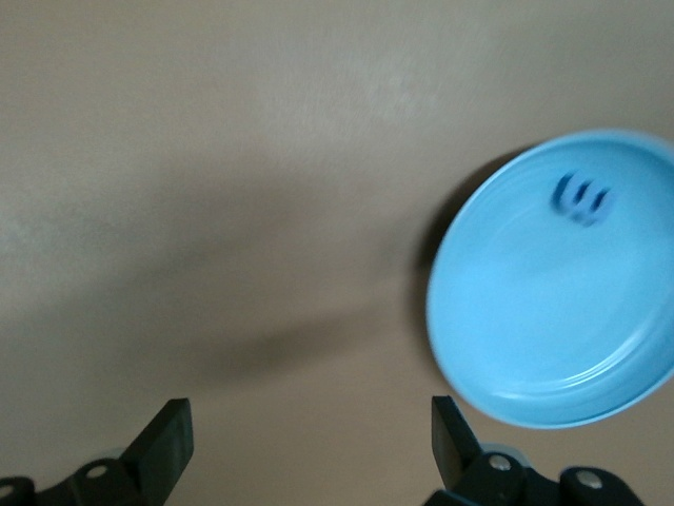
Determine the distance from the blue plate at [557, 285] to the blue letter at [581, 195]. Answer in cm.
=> 6.2 centimeters
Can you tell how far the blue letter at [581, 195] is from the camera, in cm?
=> 26.0 centimeters
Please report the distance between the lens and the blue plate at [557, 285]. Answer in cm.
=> 27.8 centimeters
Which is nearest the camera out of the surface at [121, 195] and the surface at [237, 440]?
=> the surface at [121, 195]
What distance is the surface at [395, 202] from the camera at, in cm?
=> 25.9 centimeters
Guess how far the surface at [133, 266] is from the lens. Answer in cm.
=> 25.3 centimeters
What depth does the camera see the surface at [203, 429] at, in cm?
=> 28.5 centimeters
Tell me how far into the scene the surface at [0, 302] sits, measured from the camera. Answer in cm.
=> 25.1 centimeters
